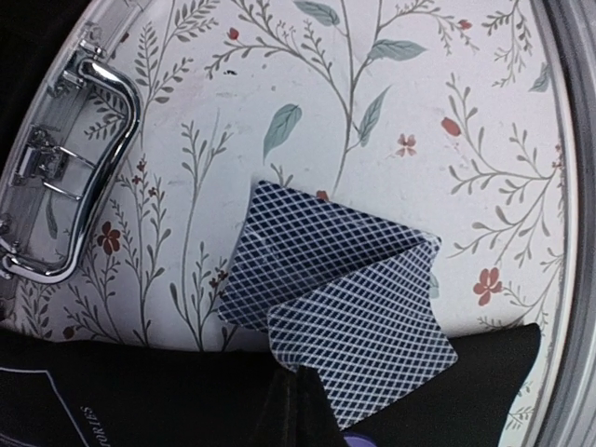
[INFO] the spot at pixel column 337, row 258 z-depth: 13.0cm
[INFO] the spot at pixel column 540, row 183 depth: 13.3cm
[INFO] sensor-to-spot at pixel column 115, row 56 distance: 12.6cm
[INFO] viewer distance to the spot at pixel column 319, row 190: 13.1cm
